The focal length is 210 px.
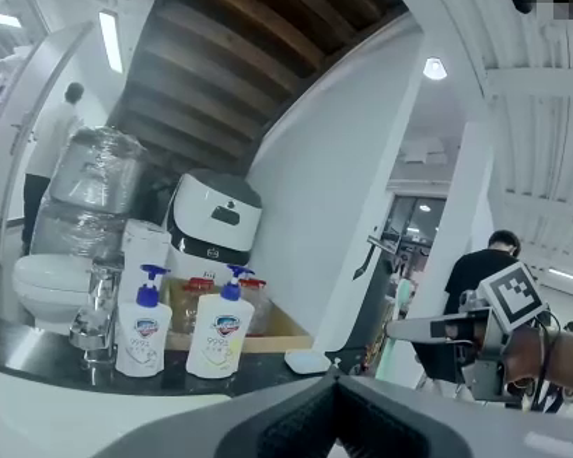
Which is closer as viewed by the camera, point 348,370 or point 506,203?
point 348,370

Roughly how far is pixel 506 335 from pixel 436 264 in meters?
1.379

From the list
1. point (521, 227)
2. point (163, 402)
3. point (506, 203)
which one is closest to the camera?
point (163, 402)

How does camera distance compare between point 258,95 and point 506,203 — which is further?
point 506,203

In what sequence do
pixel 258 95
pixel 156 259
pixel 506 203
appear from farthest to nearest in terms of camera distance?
pixel 506 203 > pixel 258 95 > pixel 156 259

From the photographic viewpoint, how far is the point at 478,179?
1.184 m

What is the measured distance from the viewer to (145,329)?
266 millimetres

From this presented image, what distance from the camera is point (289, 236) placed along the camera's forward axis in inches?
50.09

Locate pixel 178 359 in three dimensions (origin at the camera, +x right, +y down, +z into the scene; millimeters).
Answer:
(-211, 225, 338)

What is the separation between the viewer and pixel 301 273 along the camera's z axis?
105.4 cm

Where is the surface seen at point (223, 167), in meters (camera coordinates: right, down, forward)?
(-0.668, -0.654, 2.309)

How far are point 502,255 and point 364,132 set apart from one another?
109.5cm

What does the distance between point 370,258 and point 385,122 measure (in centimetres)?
82.0

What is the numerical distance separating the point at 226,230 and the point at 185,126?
1262 millimetres

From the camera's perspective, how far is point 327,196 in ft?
3.630

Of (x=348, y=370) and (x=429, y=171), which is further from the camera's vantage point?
(x=429, y=171)

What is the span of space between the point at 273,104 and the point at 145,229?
1.480 meters

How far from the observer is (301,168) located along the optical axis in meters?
1.448

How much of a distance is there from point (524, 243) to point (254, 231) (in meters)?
4.909

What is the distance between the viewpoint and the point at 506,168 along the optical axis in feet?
5.554

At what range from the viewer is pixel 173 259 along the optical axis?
3.713 feet

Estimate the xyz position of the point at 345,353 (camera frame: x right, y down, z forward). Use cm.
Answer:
(37.7, 85.1, 124.0)

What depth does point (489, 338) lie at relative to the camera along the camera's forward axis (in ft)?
0.436
